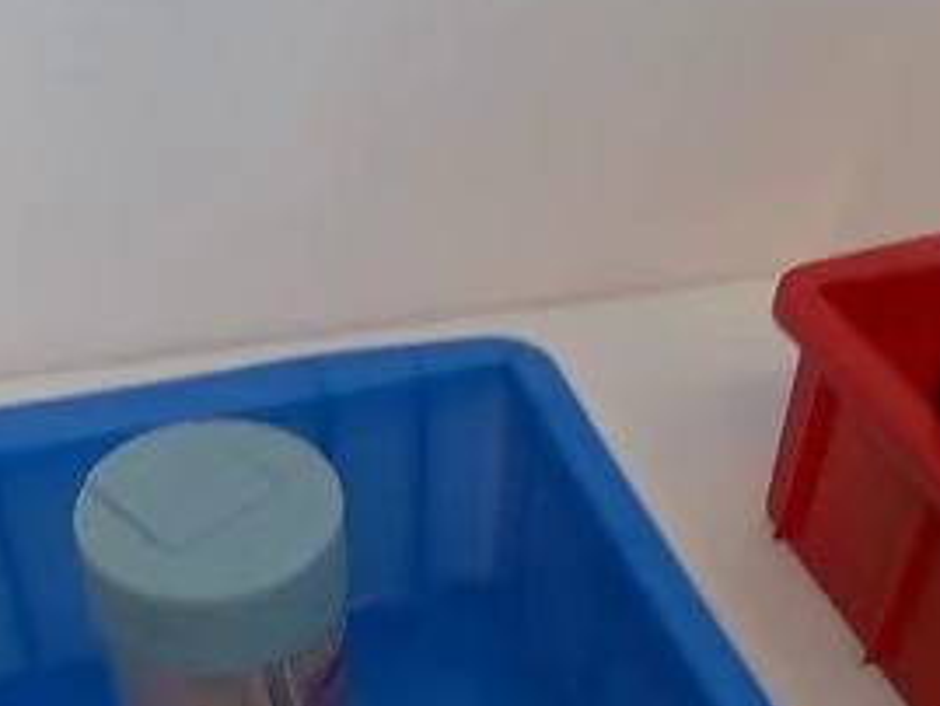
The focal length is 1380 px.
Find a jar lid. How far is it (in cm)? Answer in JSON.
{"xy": [207, 522], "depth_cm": 24.1}
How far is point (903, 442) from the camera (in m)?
0.293
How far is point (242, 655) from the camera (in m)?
0.238
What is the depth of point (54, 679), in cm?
31.4
